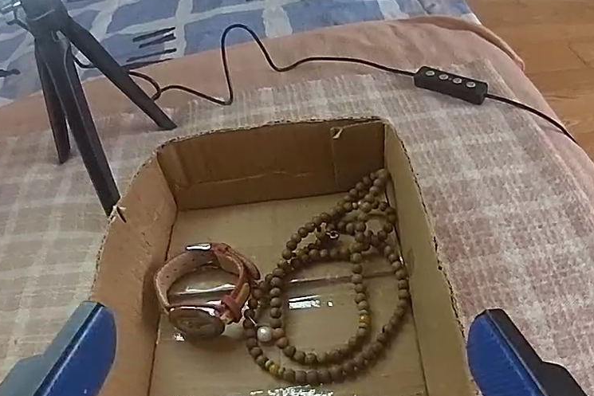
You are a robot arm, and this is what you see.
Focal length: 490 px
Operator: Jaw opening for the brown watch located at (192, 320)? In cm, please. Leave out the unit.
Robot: 5.9
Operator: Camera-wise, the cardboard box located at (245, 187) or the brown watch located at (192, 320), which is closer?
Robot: brown watch
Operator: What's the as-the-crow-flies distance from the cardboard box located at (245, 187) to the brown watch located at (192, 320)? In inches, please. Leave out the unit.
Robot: 4.4
